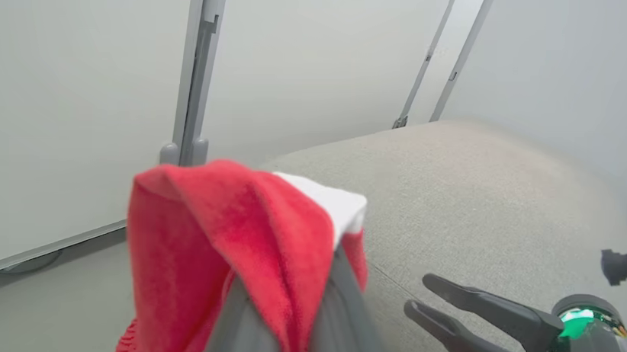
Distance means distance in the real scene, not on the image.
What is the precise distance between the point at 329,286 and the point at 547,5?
1416mm

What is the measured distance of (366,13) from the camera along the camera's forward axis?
3.437 feet

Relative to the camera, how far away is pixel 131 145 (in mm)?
682

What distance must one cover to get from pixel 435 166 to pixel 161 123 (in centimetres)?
52.2

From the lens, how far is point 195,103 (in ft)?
2.49

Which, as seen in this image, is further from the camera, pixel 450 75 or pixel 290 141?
pixel 450 75

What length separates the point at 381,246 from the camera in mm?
453

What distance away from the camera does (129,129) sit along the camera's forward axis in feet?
2.18

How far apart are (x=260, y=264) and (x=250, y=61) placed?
801 millimetres

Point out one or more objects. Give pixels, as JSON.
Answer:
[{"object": "cloth", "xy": [210, 245]}]

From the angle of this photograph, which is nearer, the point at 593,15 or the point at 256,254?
the point at 256,254

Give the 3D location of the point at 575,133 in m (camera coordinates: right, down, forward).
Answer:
(0.825, -0.134, 1.177)

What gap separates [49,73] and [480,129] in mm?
1069

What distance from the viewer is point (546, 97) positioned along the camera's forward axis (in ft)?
3.97

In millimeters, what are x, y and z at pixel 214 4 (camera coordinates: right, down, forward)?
(-182, -319, 678)

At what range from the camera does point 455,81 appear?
1.39 metres

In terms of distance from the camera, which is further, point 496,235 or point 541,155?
point 541,155

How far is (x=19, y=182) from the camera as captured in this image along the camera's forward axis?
0.55m
